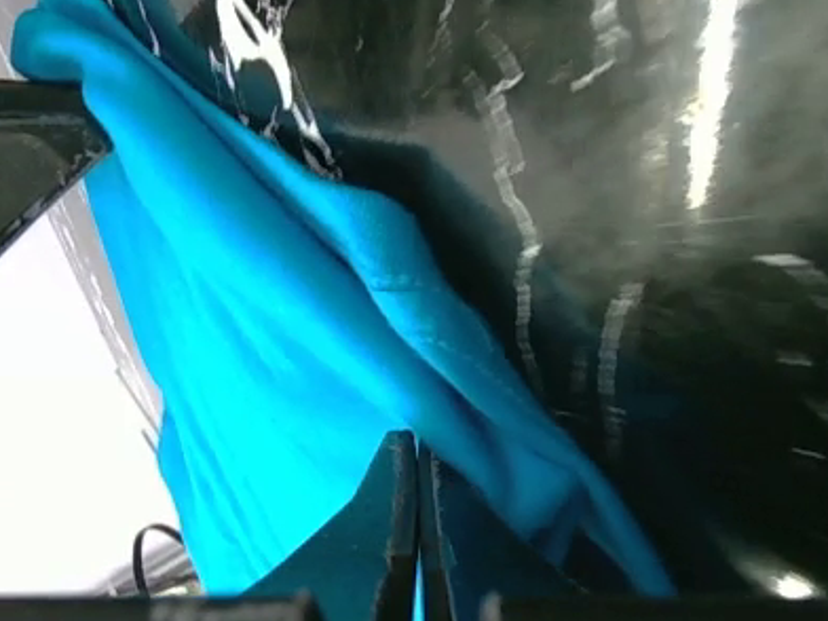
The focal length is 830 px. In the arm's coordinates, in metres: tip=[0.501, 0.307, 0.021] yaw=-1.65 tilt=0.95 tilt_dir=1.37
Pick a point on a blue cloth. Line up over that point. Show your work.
Blue cloth: at (296, 315)
Going straight down, the gripper lands at: (464, 415)
Gap right in the picture ≈ -0.031 m
Gap up in the picture ≈ 0.012 m
Picture right, in the arm's axes = (cos(yaw), sin(yaw)) = (cos(-1.65), sin(-1.65)) = (-0.079, -0.997)
Picture up, in the arm's axes = (-sin(yaw), cos(yaw)) = (0.997, -0.079)
Move = gap right × picture right + gap up × picture up = -0.031 × (-0.079, -0.997) + 0.012 × (0.997, -0.079) = (0.014, 0.030) m
Goal = tip + move = (0.501, 0.307) + (0.014, 0.030) = (0.515, 0.337) m
Length of the move = √(0.014² + 0.030²) = 0.033 m
Already lined up (within 0.02 m)? 0.033 ≥ 0.02, so no
